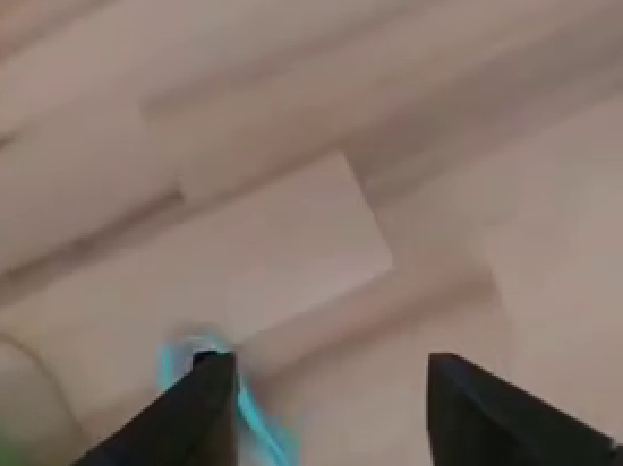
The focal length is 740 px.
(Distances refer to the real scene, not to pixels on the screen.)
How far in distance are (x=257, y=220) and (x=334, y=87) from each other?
0.048 metres

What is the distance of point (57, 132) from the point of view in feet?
0.751

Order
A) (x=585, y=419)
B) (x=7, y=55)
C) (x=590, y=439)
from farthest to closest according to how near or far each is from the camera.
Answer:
(x=585, y=419), (x=7, y=55), (x=590, y=439)

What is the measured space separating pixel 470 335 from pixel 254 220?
0.262 ft

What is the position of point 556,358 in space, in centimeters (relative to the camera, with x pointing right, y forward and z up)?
(8.0, 24.4, -4.2)

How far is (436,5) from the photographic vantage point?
228 mm

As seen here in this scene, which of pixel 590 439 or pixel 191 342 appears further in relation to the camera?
pixel 191 342

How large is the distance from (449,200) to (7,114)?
0.467 feet

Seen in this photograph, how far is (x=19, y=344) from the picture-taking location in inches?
9.35

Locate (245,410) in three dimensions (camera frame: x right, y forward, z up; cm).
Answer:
(-2.2, 23.4, -5.8)

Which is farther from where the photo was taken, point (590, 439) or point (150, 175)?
point (150, 175)

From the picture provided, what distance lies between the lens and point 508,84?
9.15 inches

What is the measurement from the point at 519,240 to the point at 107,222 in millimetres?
132

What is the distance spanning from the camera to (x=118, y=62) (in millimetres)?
227

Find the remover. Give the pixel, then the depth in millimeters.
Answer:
(259, 433), 238 millimeters

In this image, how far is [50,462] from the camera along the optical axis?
0.241 meters

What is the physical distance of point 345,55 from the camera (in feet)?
0.752

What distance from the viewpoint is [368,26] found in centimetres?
22.8
